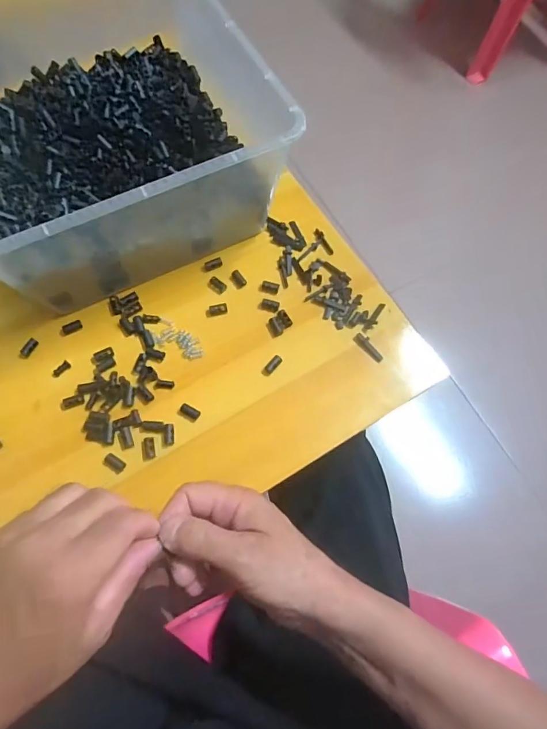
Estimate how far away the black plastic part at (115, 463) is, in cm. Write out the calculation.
Edge pixels: (104, 457), (123, 470)
True size ~ 2.1 cm
Size in pixels = sqrt((123 - 104)**2 + (470 - 457)**2) = 23 px
Focal length ~ 450 px
Depth = focal length * true size / size in pixels = 450 * 2.1 / 23 = 41.1 cm
